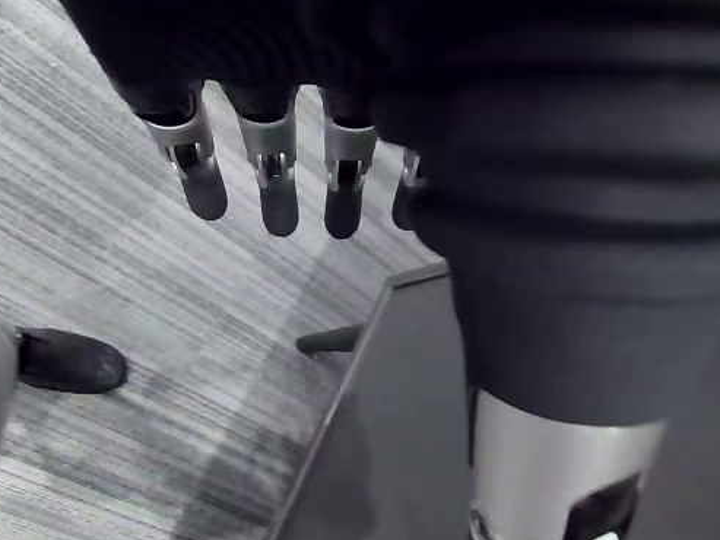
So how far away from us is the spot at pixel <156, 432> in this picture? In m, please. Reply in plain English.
Relative to the camera, the spot at pixel <156, 432> sits at a depth of 0.540 m.

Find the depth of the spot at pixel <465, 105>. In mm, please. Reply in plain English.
From where the picture was taken, the spot at pixel <465, 105> is about 49 mm away.

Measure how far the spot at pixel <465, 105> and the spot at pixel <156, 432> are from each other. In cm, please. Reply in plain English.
The segment joining the spot at pixel <465, 105> and the spot at pixel <156, 432> has a length of 60.0 cm.

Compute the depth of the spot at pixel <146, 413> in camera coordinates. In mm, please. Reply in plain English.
Seen from the camera, the spot at pixel <146, 413> lies at a depth of 537 mm.

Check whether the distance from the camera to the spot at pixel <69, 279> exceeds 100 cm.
Nope.

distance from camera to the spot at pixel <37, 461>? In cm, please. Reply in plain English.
Relative to the camera, the spot at pixel <37, 461> sits at a depth of 47.9 cm.

